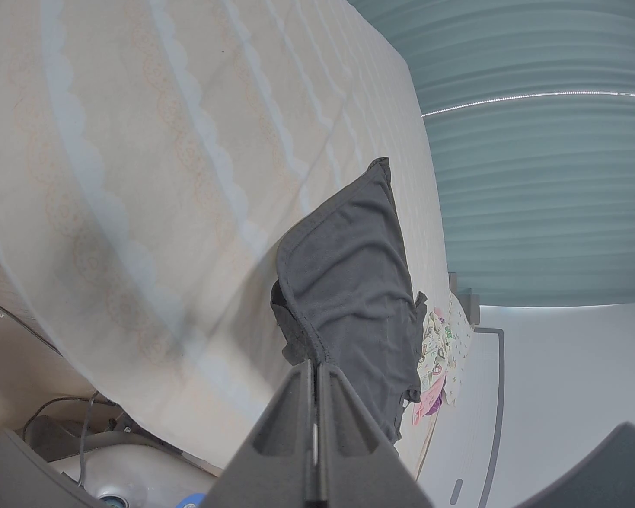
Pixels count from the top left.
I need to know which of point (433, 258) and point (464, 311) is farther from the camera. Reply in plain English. Point (464, 311) is farther.
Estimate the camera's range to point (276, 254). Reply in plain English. Depth: 0.179 m.
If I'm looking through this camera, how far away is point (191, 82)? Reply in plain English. About 0.115 m.
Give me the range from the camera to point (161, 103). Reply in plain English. It's 0.101 m away.
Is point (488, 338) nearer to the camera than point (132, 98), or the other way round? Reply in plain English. Point (132, 98) is closer to the camera.
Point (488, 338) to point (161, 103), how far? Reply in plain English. I get 2.163 m.
